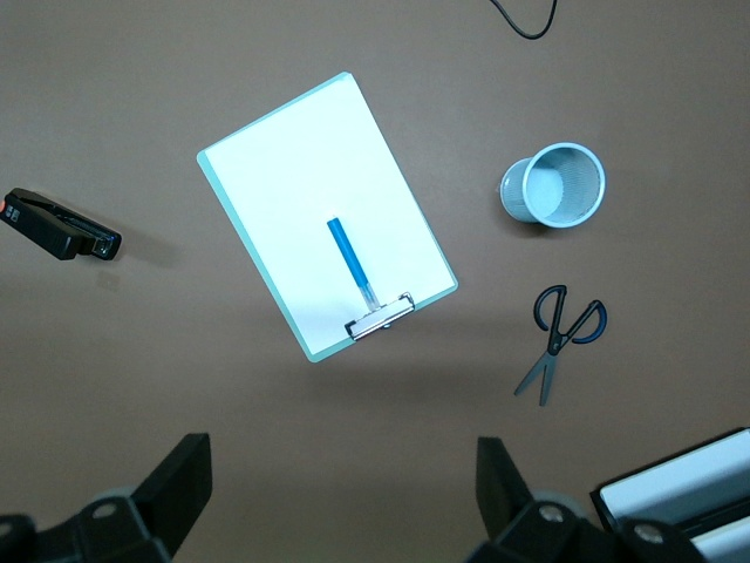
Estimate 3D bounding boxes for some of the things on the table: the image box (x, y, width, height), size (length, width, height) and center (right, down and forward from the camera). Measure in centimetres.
- white mesh pen holder: [498, 142, 108, 86], [9.6, 8.9, 9.9], [20.2, -10.6, 52.9] cm

